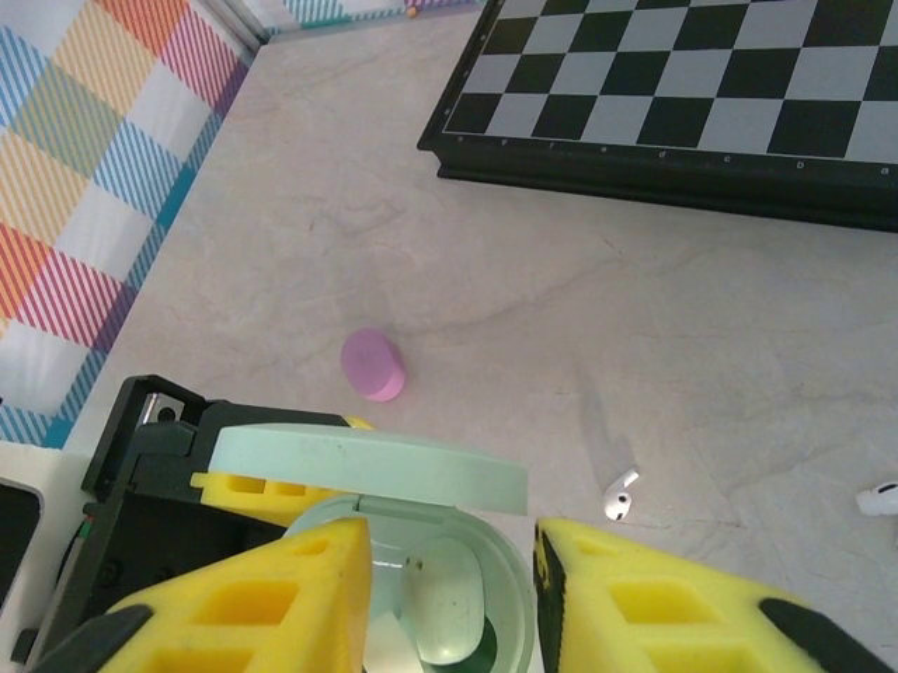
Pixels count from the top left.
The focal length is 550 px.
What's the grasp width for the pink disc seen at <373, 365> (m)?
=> ~0.045 m.
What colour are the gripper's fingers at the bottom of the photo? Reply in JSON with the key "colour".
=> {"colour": "yellow"}
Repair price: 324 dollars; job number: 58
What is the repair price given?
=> The repair price is 324 dollars.
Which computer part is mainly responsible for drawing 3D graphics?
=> The graphics card (GPU)
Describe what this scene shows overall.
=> A pale, stone-look surface is seen from above, with a checkered game board, white earbuds and a small round-ended object resting on it. Gripper fingers reach in from the bottom, near an open container with an upright lid. A checked cloth with many colours covers the upper left.
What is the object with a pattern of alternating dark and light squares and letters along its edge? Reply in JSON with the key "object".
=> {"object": "chessboard"}
